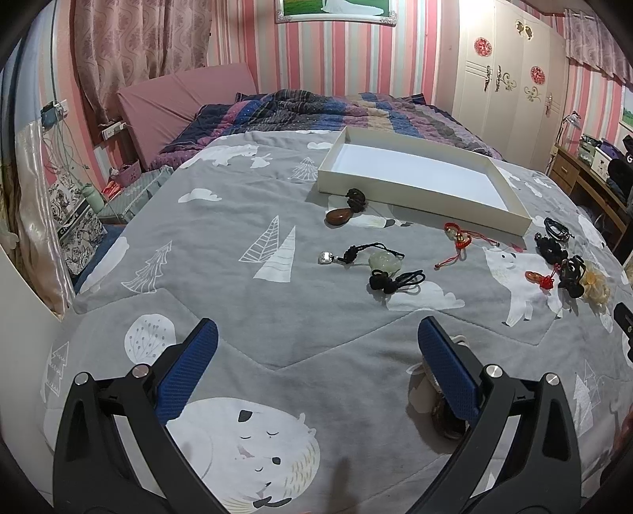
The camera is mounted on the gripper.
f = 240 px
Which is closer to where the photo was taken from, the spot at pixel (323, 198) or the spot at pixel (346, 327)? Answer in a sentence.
Of the spot at pixel (323, 198) and the spot at pixel (346, 327), the lower depth value goes to the spot at pixel (346, 327).
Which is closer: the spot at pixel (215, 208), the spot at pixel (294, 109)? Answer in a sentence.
Looking at the spot at pixel (215, 208) and the spot at pixel (294, 109), the camera sits closer to the spot at pixel (215, 208).
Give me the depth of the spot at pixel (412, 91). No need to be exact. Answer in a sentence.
Looking through the camera, the spot at pixel (412, 91) is about 2.30 meters away.
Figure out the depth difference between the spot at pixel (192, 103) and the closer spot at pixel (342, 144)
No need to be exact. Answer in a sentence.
Seen from the camera, the spot at pixel (192, 103) lies further off than the spot at pixel (342, 144) by about 1.01 meters.
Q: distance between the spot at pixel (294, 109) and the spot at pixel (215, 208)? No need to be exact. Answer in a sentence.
The distance from the spot at pixel (294, 109) to the spot at pixel (215, 208) is 1.67 meters.
